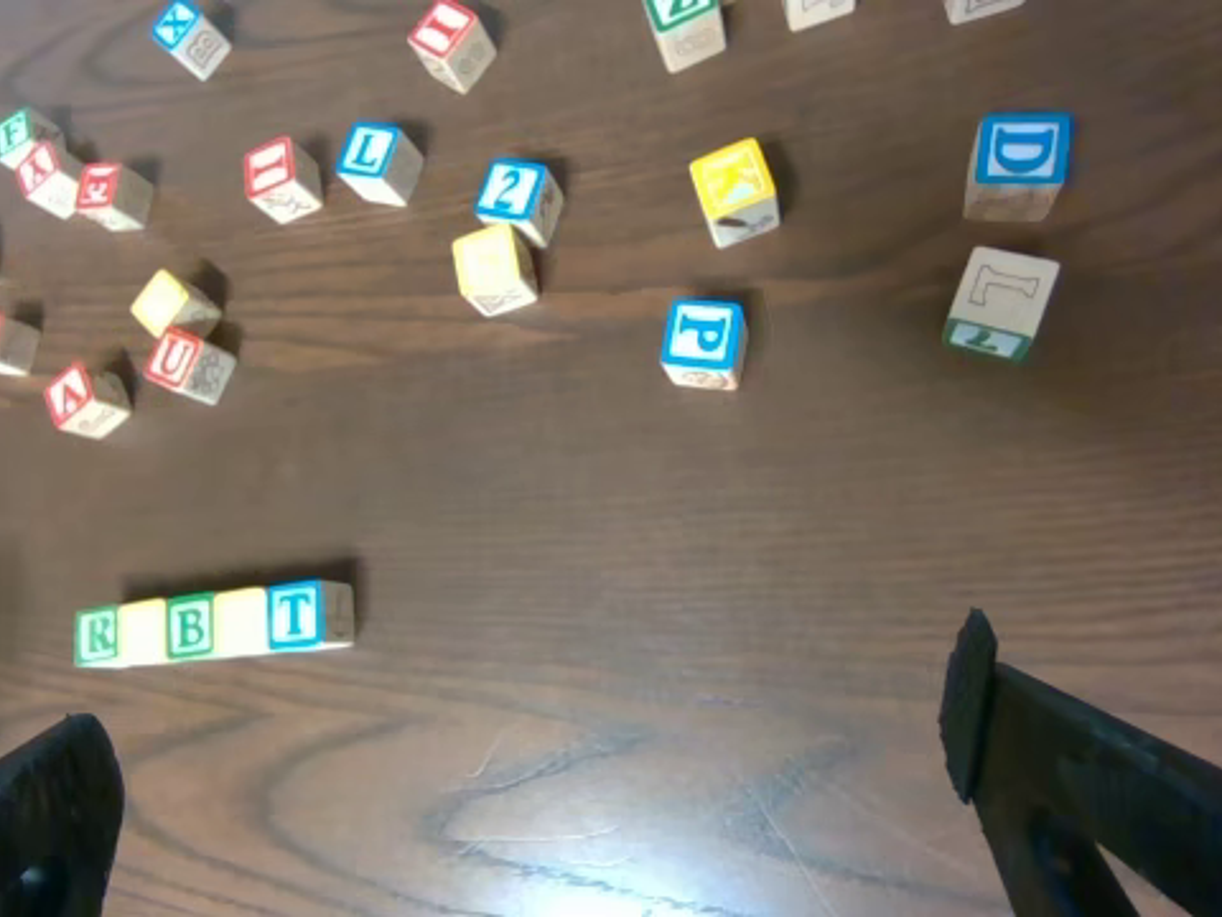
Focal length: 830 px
The width across the yellow block at 731,169 works out to 0.029 metres.
The physical width of the red-lettered cube at 278,166 comes out to 0.041 metres.
The vector from the yellow block at 731,169 to the red-lettered cube at 278,166 has a length of 0.241 metres.
The nearer to the camera, of the yellow block at 731,169 and the red-lettered cube at 278,166, is the yellow block.
